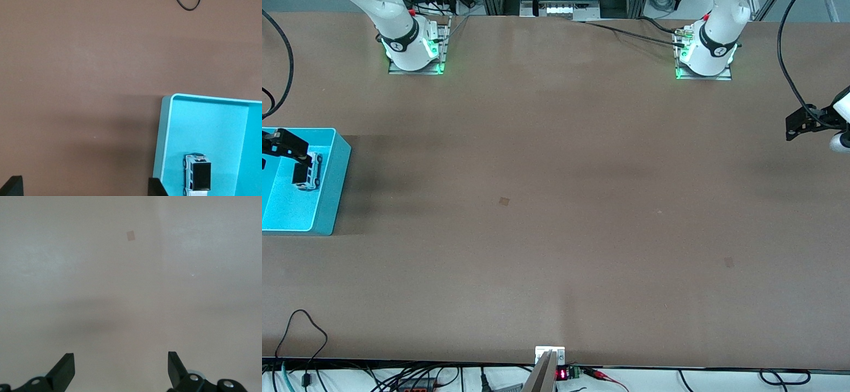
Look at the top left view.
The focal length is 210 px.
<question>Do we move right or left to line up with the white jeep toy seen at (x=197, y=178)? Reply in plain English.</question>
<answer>To bring the tool in line with the white jeep toy seen at (x=197, y=178), nudge it right.</answer>
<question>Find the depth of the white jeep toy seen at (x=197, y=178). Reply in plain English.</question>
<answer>From the viewpoint of this photo, the white jeep toy seen at (x=197, y=178) is 50.3 centimetres away.</answer>
